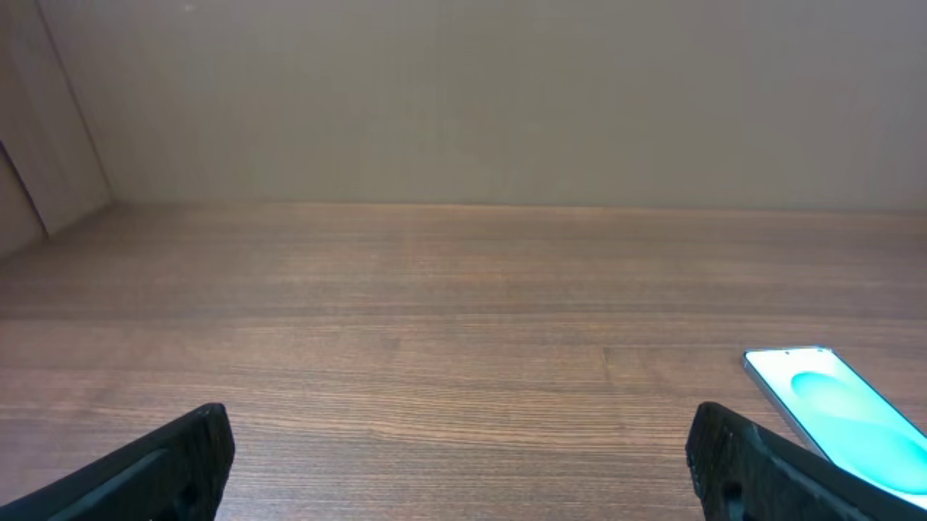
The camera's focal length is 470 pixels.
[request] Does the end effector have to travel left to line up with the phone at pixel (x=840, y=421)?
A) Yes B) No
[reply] B) No
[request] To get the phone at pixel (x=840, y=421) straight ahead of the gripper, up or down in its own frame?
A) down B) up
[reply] A) down
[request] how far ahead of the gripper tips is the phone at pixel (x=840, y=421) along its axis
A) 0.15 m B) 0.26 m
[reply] A) 0.15 m
